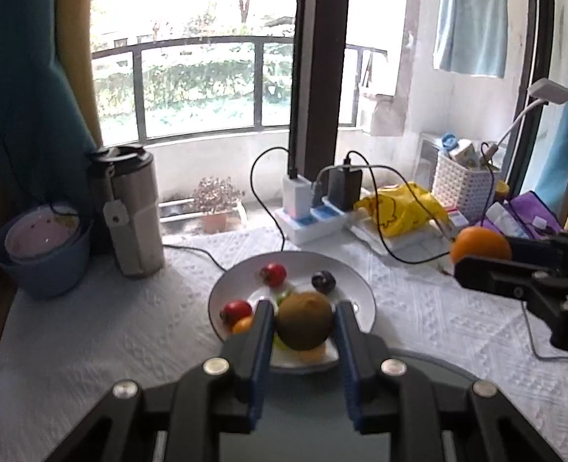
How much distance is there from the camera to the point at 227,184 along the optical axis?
1.81 meters

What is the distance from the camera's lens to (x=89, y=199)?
0.33 metres

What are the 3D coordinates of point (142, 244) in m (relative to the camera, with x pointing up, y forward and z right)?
(-0.016, 0.349, -0.177)

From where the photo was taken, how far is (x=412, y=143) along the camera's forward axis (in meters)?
2.10

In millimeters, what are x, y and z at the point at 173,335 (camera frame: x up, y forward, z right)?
(-112, 301, -121)

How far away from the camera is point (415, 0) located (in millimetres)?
1559

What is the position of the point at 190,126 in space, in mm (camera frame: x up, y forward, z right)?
(648, 1757, -589)

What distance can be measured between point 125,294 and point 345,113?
2072 millimetres

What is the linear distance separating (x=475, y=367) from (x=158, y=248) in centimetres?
41.2

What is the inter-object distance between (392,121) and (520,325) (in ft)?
6.73

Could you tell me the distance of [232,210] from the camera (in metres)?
1.74

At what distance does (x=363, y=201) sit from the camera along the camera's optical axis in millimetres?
453

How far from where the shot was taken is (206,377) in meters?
0.07

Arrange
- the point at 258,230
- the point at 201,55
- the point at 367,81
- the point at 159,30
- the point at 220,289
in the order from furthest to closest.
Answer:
1. the point at 367,81
2. the point at 201,55
3. the point at 159,30
4. the point at 258,230
5. the point at 220,289

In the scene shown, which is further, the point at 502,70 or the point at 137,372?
the point at 502,70

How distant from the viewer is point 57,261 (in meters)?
0.28

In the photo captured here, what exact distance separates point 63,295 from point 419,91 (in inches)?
93.58

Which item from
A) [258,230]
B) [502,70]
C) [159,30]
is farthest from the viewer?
[159,30]

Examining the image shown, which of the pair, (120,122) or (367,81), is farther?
(367,81)

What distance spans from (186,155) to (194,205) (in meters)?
0.31

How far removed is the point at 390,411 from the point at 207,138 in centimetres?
187.5

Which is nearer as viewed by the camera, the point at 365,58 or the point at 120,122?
the point at 120,122

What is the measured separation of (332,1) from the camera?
1.266 feet
